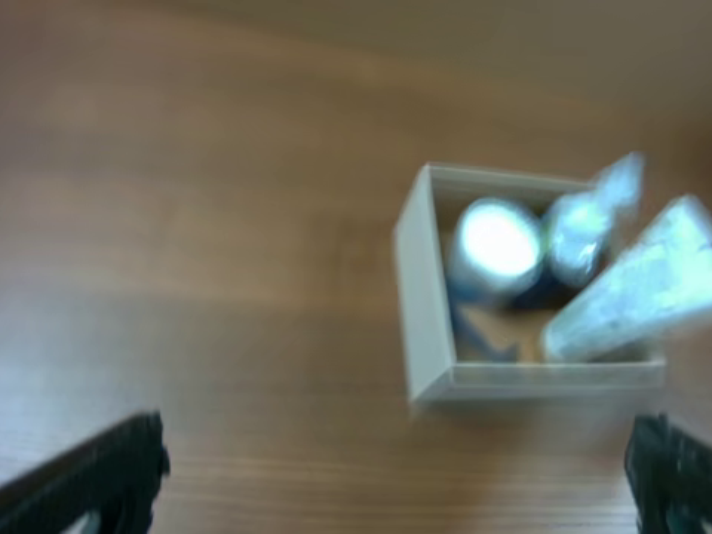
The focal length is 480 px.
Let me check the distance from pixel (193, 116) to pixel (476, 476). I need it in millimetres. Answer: 475 mm
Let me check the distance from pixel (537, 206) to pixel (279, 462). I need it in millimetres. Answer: 329 mm
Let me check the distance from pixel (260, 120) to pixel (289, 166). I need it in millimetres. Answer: 75 mm
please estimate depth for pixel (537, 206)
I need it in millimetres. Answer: 460 mm
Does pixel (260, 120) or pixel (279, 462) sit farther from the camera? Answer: Pixel (260, 120)
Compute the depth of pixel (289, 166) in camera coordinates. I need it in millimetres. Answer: 543 mm
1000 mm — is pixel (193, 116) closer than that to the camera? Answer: Yes
